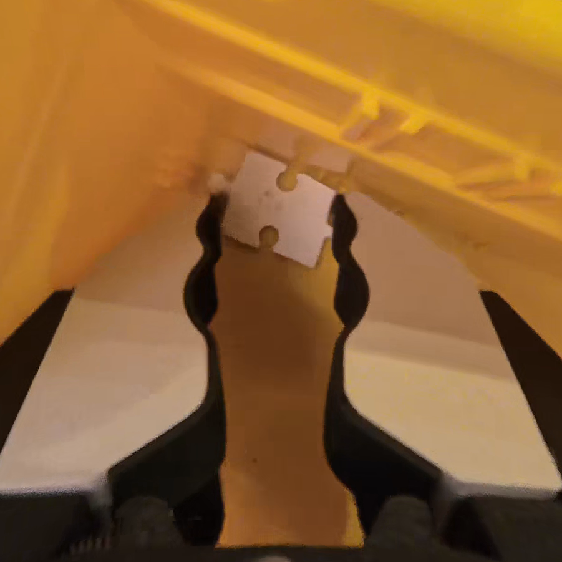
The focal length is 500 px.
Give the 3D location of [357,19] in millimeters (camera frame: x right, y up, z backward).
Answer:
(8, 26, -48)

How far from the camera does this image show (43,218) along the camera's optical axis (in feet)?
0.257

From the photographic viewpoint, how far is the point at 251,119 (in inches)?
4.09

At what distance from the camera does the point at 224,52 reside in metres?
0.069

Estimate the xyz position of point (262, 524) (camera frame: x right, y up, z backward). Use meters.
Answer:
(-0.005, -0.073, -0.161)

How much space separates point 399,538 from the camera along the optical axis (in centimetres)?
5.9

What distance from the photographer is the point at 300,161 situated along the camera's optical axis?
0.426 ft

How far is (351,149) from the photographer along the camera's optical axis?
0.093m

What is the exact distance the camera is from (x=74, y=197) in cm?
8.4

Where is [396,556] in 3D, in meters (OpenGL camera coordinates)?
(0.012, -0.028, -0.054)

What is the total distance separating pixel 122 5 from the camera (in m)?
0.066

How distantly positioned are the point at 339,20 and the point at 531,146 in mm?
32

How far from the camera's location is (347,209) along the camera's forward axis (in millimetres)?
116
